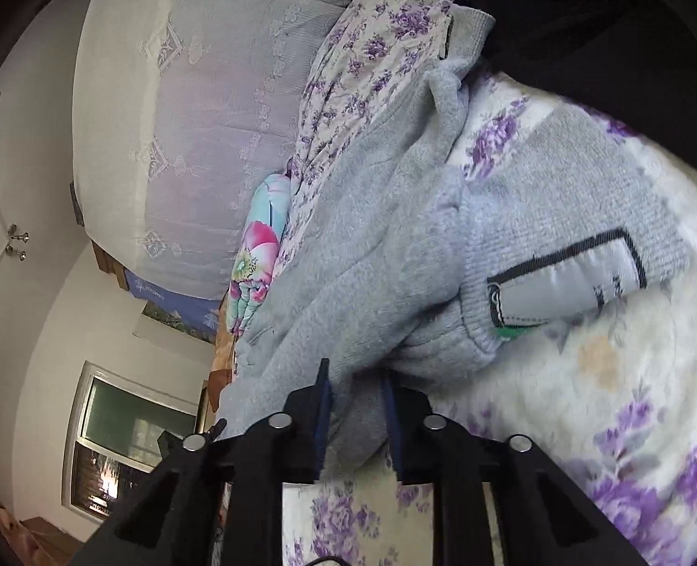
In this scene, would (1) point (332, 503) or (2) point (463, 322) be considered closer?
(2) point (463, 322)

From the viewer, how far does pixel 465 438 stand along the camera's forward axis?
0.066 m

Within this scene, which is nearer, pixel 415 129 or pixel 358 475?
pixel 358 475

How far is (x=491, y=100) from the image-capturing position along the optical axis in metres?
0.139

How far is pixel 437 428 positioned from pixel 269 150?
0.933 metres

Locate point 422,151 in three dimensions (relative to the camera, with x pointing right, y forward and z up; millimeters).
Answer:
(52, 184, 95)

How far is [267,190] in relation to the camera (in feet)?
2.782

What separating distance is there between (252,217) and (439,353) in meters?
0.807

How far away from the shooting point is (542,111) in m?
0.096

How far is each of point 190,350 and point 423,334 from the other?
2160mm

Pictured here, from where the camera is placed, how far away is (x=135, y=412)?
1476 millimetres

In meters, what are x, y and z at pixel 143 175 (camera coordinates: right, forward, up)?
(-0.806, 0.847, 0.431)

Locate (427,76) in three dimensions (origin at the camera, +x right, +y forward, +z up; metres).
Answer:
(0.055, 0.160, 0.150)

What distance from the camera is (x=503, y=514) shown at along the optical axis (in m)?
0.045

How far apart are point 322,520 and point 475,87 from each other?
0.334 metres

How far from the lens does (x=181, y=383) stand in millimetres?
1679

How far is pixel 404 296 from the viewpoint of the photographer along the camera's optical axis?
89 mm

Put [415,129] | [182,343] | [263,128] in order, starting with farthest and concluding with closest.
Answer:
[182,343] → [263,128] → [415,129]

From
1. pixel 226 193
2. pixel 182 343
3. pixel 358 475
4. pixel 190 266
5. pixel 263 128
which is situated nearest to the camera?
pixel 358 475

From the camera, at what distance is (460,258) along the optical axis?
85mm

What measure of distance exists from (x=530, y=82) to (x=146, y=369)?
88.63 inches

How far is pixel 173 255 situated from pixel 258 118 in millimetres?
797

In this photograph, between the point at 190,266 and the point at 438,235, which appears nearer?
the point at 438,235
